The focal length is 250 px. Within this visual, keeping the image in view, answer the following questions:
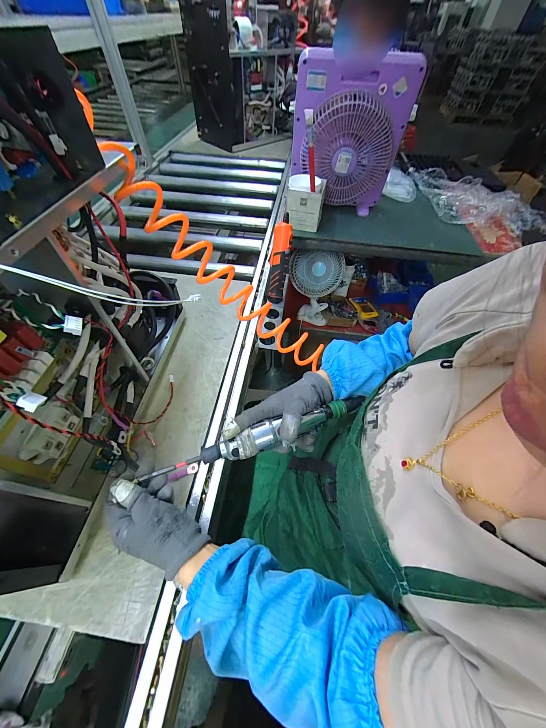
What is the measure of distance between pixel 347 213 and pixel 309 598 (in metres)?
0.99

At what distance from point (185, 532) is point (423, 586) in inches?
9.46

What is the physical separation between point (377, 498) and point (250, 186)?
1242 millimetres

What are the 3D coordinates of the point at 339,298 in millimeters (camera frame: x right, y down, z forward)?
(313, -311, 1193)

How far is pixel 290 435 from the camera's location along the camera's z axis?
12.61 inches

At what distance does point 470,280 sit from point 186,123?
191.8 centimetres

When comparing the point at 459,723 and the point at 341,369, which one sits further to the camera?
the point at 341,369

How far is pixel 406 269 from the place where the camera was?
134.2 centimetres

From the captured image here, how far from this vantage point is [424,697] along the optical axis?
0.16m

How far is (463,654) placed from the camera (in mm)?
153

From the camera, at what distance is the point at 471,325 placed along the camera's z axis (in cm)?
22.5

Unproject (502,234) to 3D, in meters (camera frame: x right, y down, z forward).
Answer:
(0.776, -0.440, 0.857)

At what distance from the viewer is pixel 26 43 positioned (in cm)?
23.3

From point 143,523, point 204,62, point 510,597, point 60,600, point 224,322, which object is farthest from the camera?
point 204,62

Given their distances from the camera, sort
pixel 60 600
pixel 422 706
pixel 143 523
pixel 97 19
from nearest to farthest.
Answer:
pixel 422 706 → pixel 143 523 → pixel 60 600 → pixel 97 19

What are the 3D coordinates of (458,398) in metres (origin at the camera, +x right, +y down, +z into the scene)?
(0.145, 0.027, 0.198)

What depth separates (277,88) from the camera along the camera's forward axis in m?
1.19

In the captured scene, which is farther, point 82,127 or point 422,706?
point 82,127

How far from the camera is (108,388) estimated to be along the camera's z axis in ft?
1.46

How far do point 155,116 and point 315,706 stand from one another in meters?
2.95

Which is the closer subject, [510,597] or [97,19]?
[510,597]

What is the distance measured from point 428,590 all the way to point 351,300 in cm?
114.9

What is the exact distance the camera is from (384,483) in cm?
23.4
